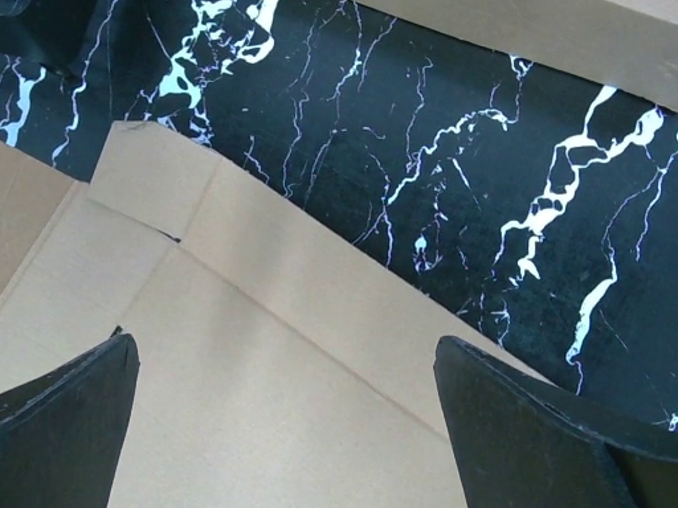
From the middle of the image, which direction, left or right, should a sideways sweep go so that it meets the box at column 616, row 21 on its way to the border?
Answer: right
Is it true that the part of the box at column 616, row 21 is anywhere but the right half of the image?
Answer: no
